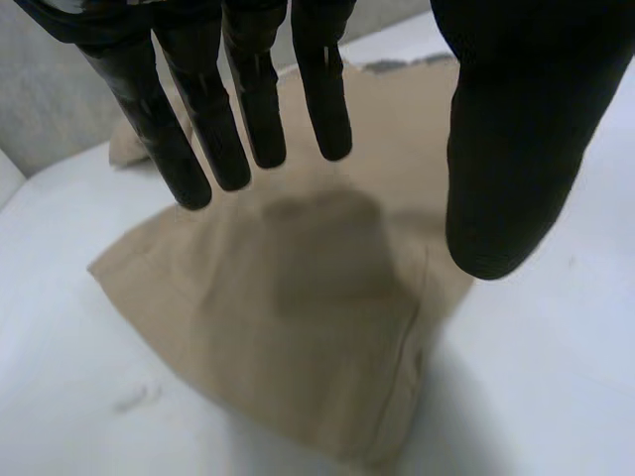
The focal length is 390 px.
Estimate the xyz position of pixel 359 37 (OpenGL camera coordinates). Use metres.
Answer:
(0.072, 0.355, -0.673)

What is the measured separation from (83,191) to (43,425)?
347 mm

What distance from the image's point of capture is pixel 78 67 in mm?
587

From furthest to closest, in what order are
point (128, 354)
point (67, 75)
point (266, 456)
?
point (67, 75) → point (128, 354) → point (266, 456)

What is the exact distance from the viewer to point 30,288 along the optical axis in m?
0.331

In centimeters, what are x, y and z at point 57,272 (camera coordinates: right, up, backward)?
(-23.1, -2.7, -34.1)

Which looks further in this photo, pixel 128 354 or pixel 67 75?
pixel 67 75

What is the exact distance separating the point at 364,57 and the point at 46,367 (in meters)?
0.545

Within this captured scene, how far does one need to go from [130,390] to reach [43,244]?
0.266 meters

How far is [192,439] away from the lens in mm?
180

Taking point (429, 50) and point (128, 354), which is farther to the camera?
point (429, 50)

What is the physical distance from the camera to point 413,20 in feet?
2.183

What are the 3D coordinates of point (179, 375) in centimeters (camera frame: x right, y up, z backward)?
(-7.4, -7.2, -20.7)

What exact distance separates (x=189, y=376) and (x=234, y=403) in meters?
0.034

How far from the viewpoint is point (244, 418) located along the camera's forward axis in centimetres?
17.9

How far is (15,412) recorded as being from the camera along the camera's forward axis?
0.734ft

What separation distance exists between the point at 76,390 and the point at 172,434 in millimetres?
79

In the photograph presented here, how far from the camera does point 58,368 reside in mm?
240

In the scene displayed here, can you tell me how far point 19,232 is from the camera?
43.9 centimetres

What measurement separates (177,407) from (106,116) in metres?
0.592

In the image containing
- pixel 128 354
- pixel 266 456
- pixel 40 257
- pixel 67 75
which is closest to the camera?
pixel 266 456

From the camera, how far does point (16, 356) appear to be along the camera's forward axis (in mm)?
263

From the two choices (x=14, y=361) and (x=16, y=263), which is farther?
(x=16, y=263)
